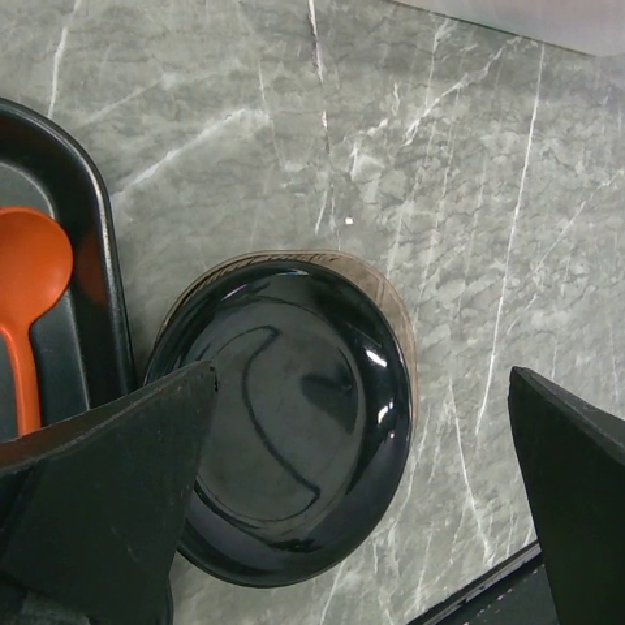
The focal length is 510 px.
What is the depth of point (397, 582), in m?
0.32
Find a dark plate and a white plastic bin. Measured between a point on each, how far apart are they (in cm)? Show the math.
Dark plate: at (306, 449), depth: about 26.4 cm
White plastic bin: at (593, 26), depth: about 35.5 cm
Gap across the image: about 33.1 cm
Depth gap = 35.5 - 26.4 = 9.1 cm
Straight-line distance = sqrt(gap across the image^2 + depth gap^2) = sqrt(33.1^2 + 9.1^2) = 34.3 cm
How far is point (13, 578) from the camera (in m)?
0.07
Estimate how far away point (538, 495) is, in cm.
12.0
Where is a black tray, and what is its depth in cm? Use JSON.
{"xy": [34, 166], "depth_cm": 19.3}
